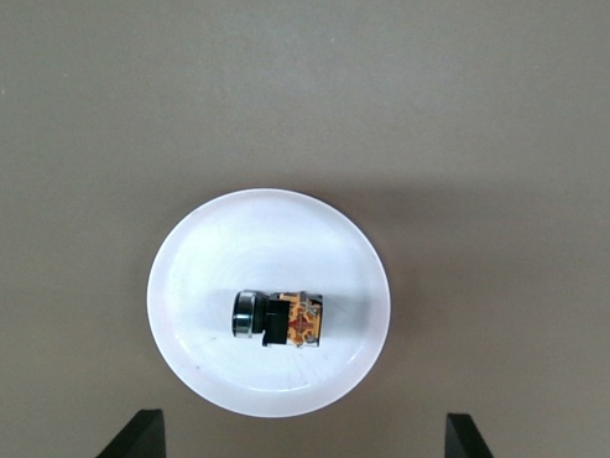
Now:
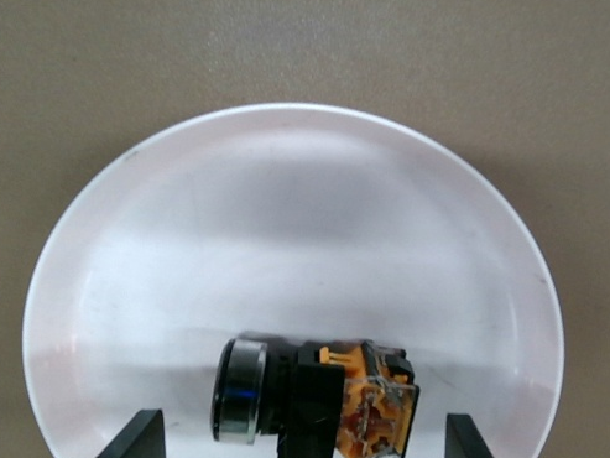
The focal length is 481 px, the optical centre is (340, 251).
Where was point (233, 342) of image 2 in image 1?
[240, 293]
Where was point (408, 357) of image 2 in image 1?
[323, 297]
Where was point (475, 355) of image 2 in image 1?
[355, 296]
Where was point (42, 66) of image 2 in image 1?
[151, 174]
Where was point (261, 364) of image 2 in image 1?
[252, 302]
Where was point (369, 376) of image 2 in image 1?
[300, 303]
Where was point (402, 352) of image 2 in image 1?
[320, 295]
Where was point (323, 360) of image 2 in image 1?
[281, 298]
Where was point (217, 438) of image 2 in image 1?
[235, 335]
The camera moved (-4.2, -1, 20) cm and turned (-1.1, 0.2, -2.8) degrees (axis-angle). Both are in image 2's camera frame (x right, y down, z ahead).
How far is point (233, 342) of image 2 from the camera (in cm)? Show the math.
Same point in image 1: (240, 293)
Lens distortion: small
Without the rotation = (240, 293) rotated by (1.1, -0.2, 2.8) degrees = (237, 279)
Disparity in y = 279 − 342 = -63 px
Pixels from centre = 279 − 251 = 28 px
Depth = (focal length × move down − pixels from centre × move ahead) ÷ disparity = (481 × (-1) − 28 × 20) ÷ (-63) = (-481 − 560) ÷ (-63) = -1041 ÷ (-63) = 16.5 cm
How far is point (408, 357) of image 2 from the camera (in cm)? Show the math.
Same point in image 1: (323, 297)
Lens distortion: small
Without the rotation = (323, 297) rotated by (1.1, -0.2, 2.8) degrees = (319, 287)
Disparity in x = 319 − 408 = -89 px
Pixels from centre = 319 − 340 = -21 px
Depth = (focal length × move right − pixels from centre × move ahead) ÷ disparity = (481 × (-4.2) − (-21) × 20) ÷ (-89) = (-2020.2 − (-420)) ÷ (-89) = -1600.2 ÷ (-89) = 18.0 cm
